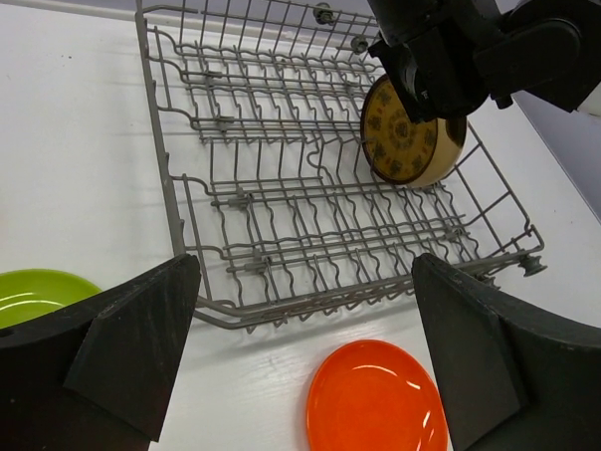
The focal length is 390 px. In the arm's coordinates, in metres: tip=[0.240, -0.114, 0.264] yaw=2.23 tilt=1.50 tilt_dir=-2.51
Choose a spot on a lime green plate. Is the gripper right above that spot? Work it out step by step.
Lime green plate: pixel (35, 292)
Going straight down, the gripper lands at: (219, 388)
Offset right in the image ≈ -0.167 m
Offset up in the image ≈ 0.064 m
Image right, in the arm's axes = (cos(yaw), sin(yaw)) = (cos(2.23), sin(2.23)) = (-0.612, 0.790)
Image up, in the arm's axes = (-sin(yaw), cos(yaw)) = (-0.790, -0.612)
Move = offset right * image right + offset up * image up = -0.167 * (-0.612, 0.790) + 0.064 * (-0.790, -0.612) = (0.052, -0.171) m
Goal = tip + move = (0.240, -0.114) + (0.052, -0.171) = (0.292, -0.285) m
Distance to move = sqrt(0.052^2 + (-0.171)^2) = 0.179 m
Lined up (within 0.02 m)? 0.179 >= 0.02, so no
